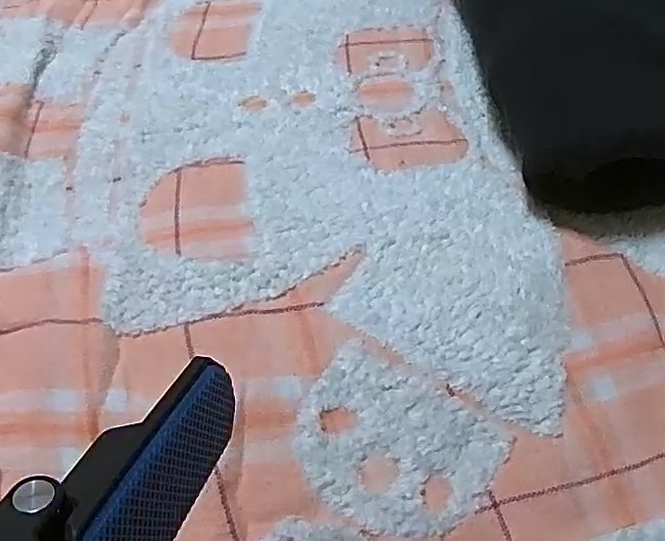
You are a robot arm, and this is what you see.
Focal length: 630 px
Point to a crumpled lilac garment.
I don't see any crumpled lilac garment in this image.

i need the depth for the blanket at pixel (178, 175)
approximately 25.1cm

